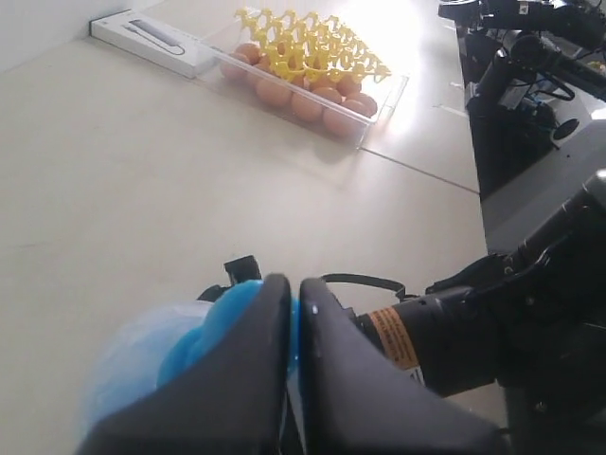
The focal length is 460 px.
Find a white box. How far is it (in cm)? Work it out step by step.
Position in the image: (151, 40)
Opposite edges: (100, 18), (211, 66)
Span in pixels = √((211 - 100)² + (66 - 18)²) = 121 px
Actual span ≈ 18.5 cm
Depth = focal length · actual span / span in pixels = 460 · 18.5 / 121 = 70.3 cm
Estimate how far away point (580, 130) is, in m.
1.122
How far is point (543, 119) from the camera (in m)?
1.208
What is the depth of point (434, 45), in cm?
115.3
